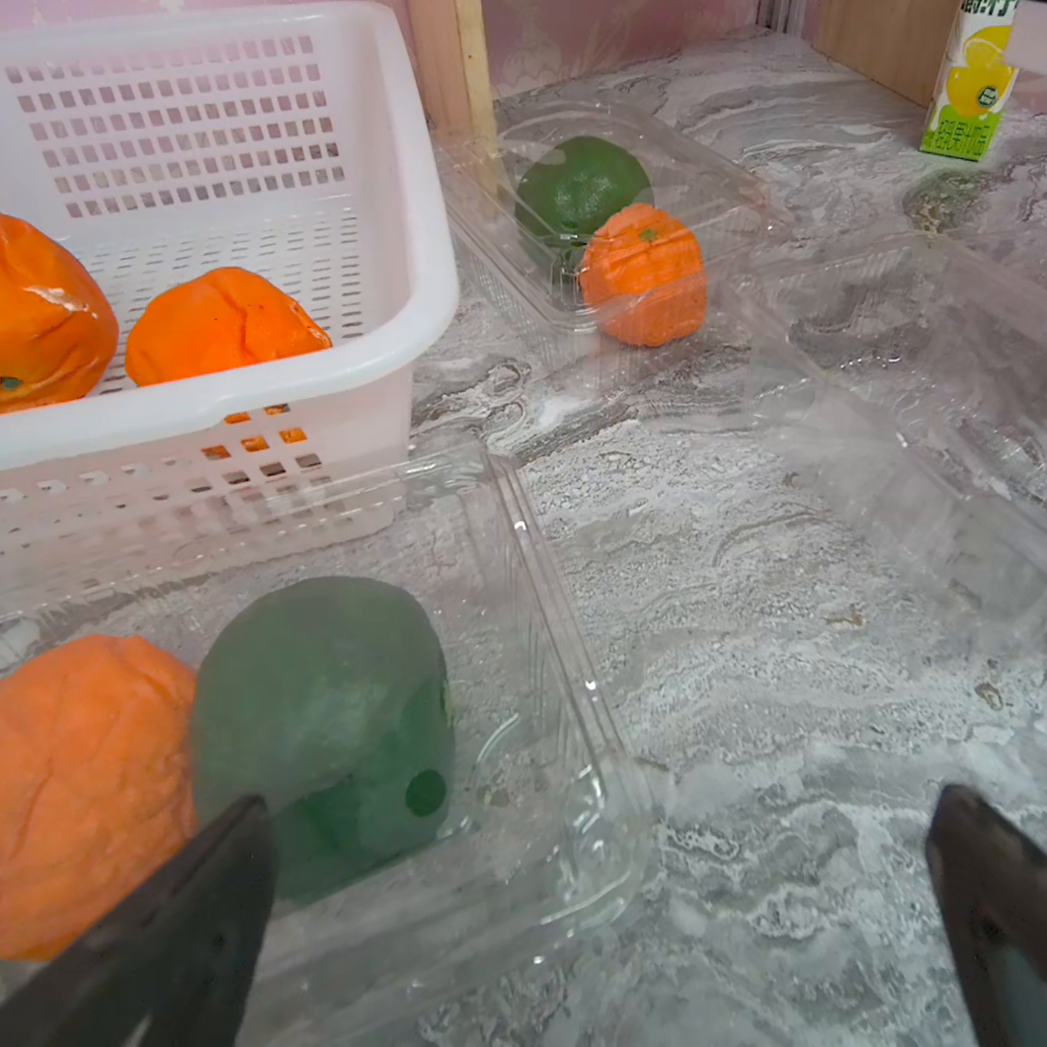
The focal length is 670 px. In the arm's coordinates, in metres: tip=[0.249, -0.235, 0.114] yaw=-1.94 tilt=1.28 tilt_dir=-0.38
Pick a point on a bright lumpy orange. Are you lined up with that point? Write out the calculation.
Bright lumpy orange: at (54, 810)
Spot straight below the gripper: (602, 981)
Offset right in the image: about -0.119 m
Offset up in the image: about 0.019 m
Image right, in the arm's axes = (cos(yaw), sin(yaw)) = (cos(-1.94), sin(-1.94)) = (-0.361, -0.933)
Image up, in the arm's axes = (-sin(yaw), cos(yaw)) = (0.933, -0.361)
Move = offset right * image right + offset up * image up = -0.119 * (-0.361, -0.933) + 0.019 * (0.933, -0.361) = (0.061, 0.104) m
Goal = tip + move = (0.249, -0.235) + (0.061, 0.104) = (0.310, -0.131) m
Length of the move = sqrt(0.061^2 + 0.104^2) = 0.121 m
Lined up (within 0.02 m)? 0.121 >= 0.02, so no
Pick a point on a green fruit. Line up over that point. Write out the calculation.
Green fruit: at (588, 180)
Spot straight below the gripper: (602, 981)
Offset right in the image: about -0.007 m
Offset up in the image: about 0.302 m
Image right, in the arm's axes = (cos(yaw), sin(yaw)) = (cos(-1.94), sin(-1.94)) = (-0.361, -0.933)
Image up, in the arm's axes = (-sin(yaw), cos(yaw)) = (0.933, -0.361)
Move = offset right * image right + offset up * image up = -0.007 * (-0.361, -0.933) + 0.302 * (0.933, -0.361) = (0.284, -0.102) m
Goal = tip + move = (0.249, -0.235) + (0.284, -0.102) = (0.533, -0.337) m
Length of the move = sqrt(0.284^2 + (-0.102)^2) = 0.302 m
Lined up already (within 0.02 m)? 0.302 >= 0.02, so no
